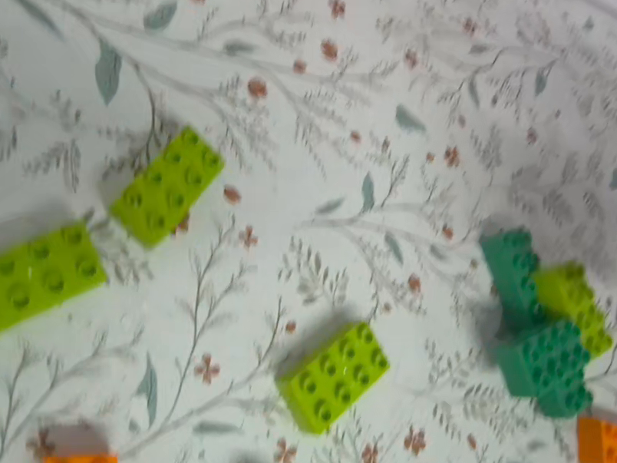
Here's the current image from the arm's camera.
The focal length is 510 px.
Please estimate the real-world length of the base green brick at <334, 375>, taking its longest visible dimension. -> ~6.5 centimeters
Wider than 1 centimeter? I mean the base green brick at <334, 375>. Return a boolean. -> true
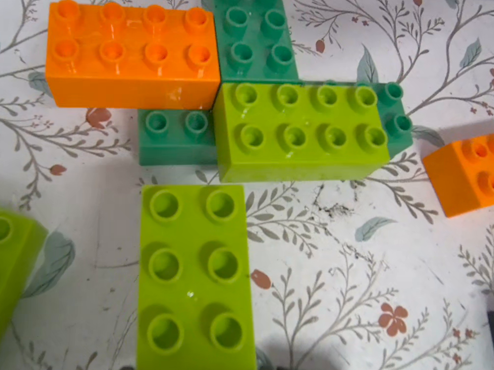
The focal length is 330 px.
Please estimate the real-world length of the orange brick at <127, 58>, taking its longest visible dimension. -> ~6.4 centimeters
